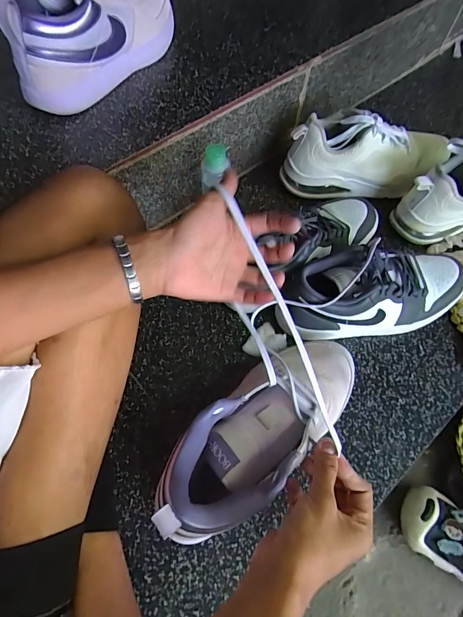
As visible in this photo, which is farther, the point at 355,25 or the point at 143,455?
the point at 355,25

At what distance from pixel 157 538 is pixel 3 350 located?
26.8cm

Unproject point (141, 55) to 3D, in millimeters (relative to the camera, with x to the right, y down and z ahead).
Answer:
(-133, -371, 539)

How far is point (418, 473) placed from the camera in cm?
58.8

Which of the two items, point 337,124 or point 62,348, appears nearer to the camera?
point 62,348

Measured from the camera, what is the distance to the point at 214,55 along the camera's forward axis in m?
0.589

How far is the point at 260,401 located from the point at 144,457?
6.35 inches

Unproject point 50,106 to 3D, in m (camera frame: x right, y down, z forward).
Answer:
(-0.235, -0.263, 0.478)

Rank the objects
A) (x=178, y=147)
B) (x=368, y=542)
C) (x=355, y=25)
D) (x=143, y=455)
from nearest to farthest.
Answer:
(x=368, y=542) → (x=143, y=455) → (x=178, y=147) → (x=355, y=25)

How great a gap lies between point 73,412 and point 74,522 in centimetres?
9.7

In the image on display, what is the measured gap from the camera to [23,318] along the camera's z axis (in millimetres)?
305

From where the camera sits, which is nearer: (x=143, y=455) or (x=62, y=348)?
(x=62, y=348)

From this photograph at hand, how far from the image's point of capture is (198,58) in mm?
582

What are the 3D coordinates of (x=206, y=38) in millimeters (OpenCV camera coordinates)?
(-41, -439, 598)

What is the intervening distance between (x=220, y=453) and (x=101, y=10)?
536 millimetres

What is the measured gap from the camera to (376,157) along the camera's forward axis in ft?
1.946

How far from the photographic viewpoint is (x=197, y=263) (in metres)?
0.343

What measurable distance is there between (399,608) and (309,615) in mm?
127

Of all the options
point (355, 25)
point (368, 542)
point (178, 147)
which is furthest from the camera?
point (355, 25)

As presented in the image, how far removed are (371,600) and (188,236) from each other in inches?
21.81

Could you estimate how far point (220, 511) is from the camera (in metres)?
0.335

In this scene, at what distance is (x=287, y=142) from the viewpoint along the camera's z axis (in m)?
0.706

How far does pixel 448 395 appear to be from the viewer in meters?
0.506
